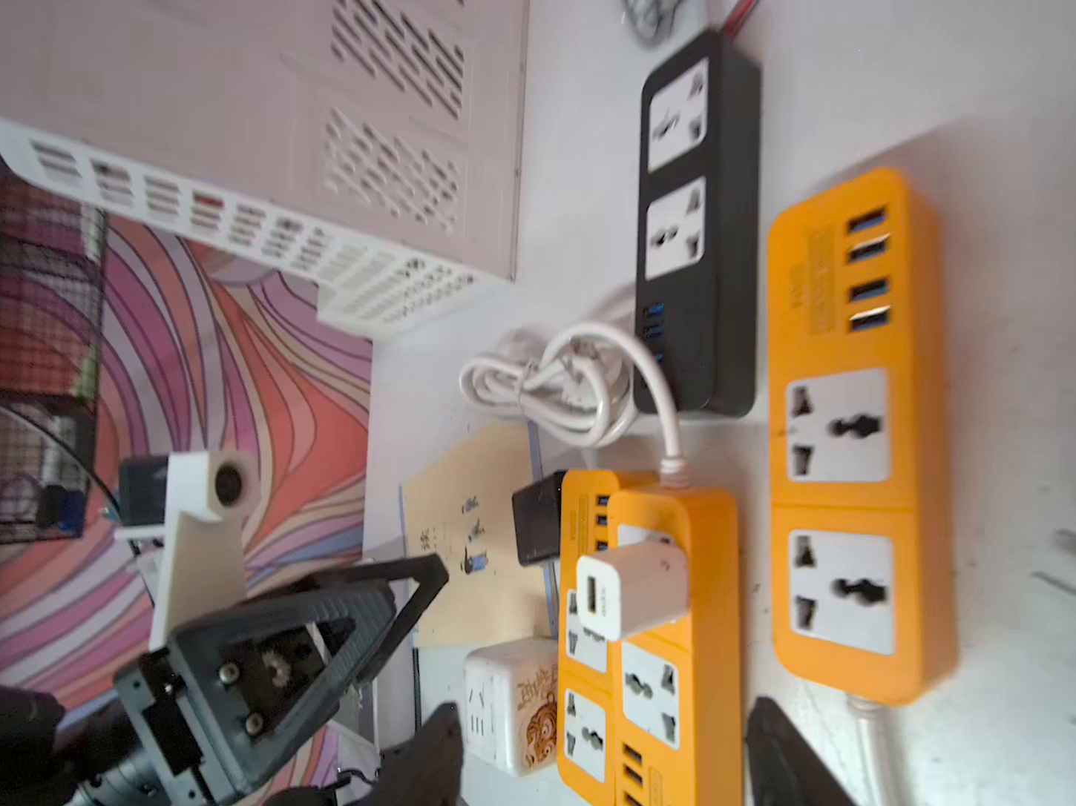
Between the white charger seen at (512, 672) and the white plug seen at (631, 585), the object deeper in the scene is the white charger.
